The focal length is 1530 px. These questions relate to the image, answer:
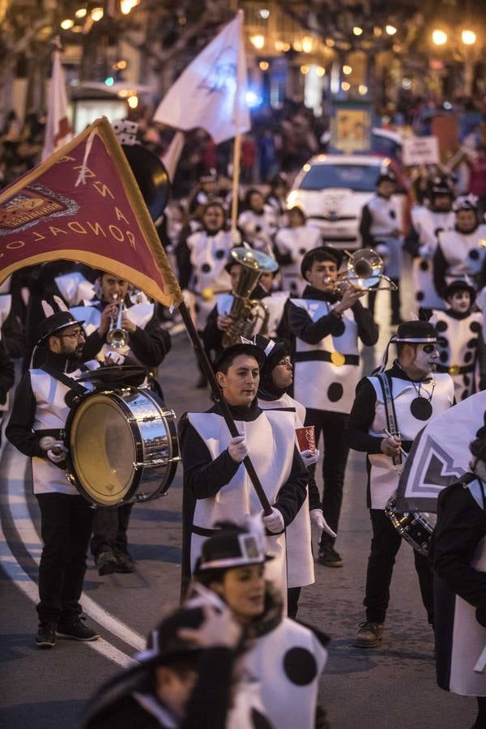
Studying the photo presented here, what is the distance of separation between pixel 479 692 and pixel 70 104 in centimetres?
2792

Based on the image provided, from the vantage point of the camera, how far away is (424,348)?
817cm

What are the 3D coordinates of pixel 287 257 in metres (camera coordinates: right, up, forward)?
(0.54, 1.28, 18.33)

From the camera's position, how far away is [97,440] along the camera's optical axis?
808 centimetres

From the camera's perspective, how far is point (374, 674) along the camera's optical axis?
788 cm

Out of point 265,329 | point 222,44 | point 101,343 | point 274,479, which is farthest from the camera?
point 222,44

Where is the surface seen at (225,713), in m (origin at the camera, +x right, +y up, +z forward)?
(-0.05, -0.92, 4.02)

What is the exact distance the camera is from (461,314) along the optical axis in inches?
502

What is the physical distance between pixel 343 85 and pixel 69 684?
50.6 metres

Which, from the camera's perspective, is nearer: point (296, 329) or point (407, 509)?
point (407, 509)

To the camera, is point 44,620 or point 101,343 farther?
point 101,343

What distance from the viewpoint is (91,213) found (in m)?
7.01

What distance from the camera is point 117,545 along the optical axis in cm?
992

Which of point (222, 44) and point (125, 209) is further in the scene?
point (222, 44)

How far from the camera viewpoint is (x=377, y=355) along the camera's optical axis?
17953 mm

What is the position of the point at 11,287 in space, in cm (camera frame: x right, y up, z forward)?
(-180, 60, 1192)

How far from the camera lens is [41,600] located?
826 centimetres

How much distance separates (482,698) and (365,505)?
5812 millimetres

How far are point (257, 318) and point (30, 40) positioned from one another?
3070 cm

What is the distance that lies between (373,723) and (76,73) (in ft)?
206

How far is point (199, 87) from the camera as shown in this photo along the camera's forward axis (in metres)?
16.1

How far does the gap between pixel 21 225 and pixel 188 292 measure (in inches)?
386

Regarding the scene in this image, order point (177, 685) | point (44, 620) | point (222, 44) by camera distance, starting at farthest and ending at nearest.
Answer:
point (222, 44)
point (44, 620)
point (177, 685)
